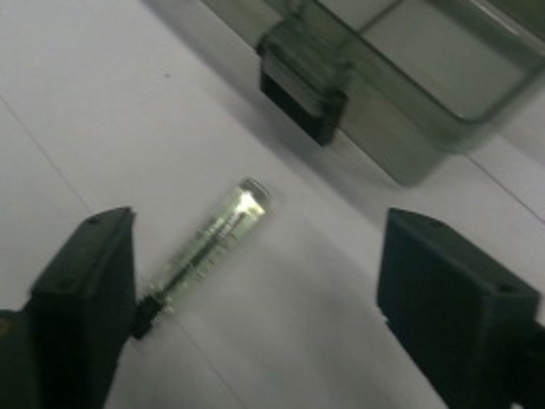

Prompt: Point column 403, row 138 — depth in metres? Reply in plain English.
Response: It's about 0.111m away.

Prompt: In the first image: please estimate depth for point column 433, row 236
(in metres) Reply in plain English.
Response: Point column 433, row 236 sits about 0.084m away.

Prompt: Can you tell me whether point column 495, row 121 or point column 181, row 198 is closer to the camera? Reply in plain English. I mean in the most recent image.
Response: Pretty sure it's point column 495, row 121.

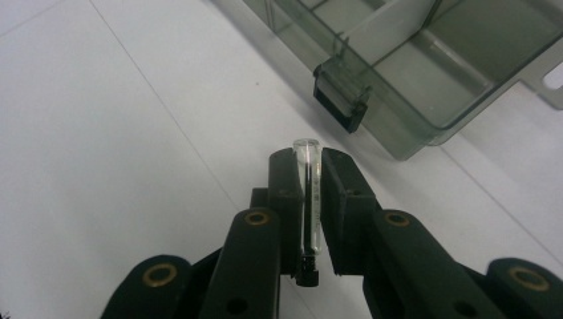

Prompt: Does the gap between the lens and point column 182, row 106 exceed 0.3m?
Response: No.

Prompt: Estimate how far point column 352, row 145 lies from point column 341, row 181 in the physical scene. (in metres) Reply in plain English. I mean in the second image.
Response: Roughly 0.061m.

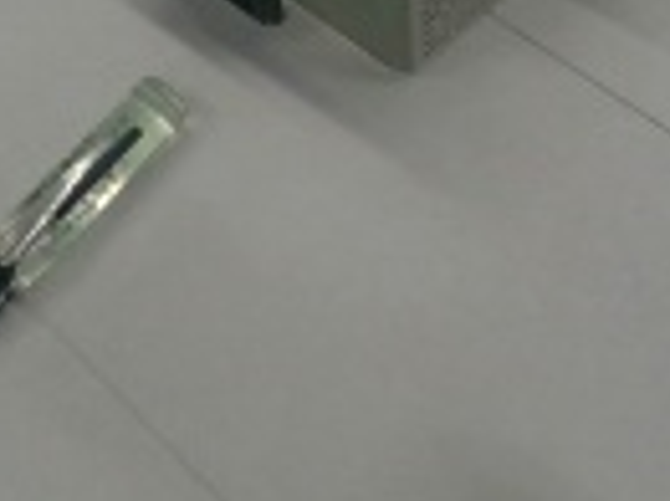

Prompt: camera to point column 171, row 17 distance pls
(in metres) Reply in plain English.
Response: 0.205m or so.

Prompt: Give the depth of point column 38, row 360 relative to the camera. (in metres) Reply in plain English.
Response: Somewhere near 0.175m.

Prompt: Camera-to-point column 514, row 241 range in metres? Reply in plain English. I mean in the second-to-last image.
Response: Close to 0.121m.

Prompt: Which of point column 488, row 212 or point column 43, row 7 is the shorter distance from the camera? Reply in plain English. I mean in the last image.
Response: I'd say point column 488, row 212.

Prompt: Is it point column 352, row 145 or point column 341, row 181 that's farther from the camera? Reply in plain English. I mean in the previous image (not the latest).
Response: My answer is point column 352, row 145.

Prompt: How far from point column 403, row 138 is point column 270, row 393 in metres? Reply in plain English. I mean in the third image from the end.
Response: That's roughly 0.070m.

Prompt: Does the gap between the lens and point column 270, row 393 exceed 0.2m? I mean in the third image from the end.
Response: No.

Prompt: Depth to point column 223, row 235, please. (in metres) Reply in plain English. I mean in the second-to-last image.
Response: Roughly 0.128m from the viewpoint.

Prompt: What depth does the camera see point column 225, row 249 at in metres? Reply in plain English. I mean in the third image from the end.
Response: It's about 0.128m away.

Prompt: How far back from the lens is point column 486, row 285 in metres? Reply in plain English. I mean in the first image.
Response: It's about 0.070m away.

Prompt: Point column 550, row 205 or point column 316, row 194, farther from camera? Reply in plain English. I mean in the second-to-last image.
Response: It's point column 550, row 205.

